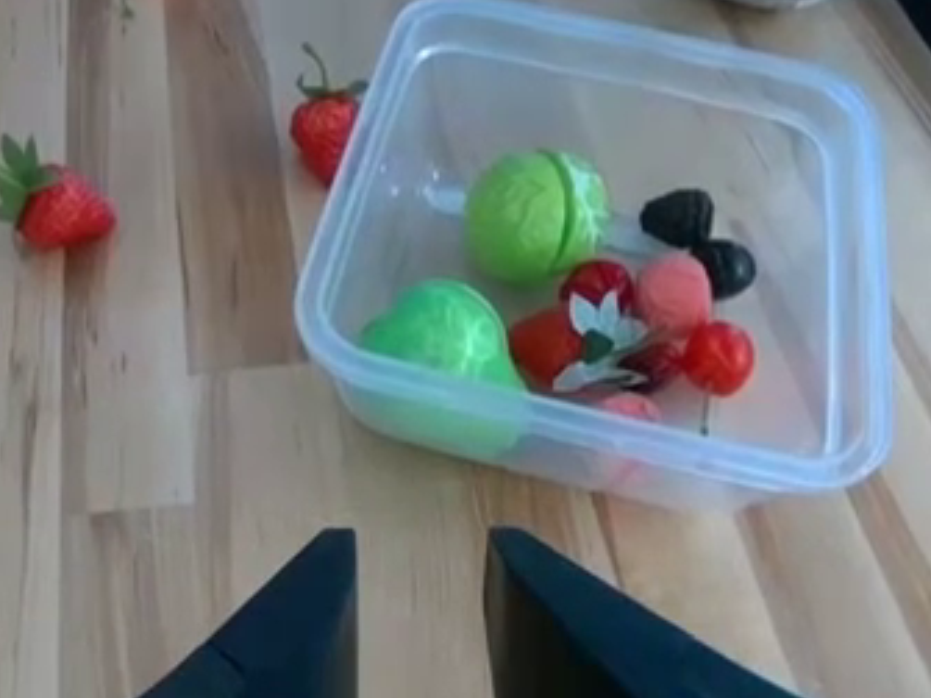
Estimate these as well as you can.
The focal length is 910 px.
depth to the red berry at [715, 354]: 310 mm.
range the small dark berry at [679, 215] to the red berry at [715, 354]: 59 mm.
required jaw opening for the red berry at [715, 354]: 22 mm.
the tupperware at [507, 76] width estimate: 175 mm.
estimated depth of the tupperware at [507, 76]: 356 mm.
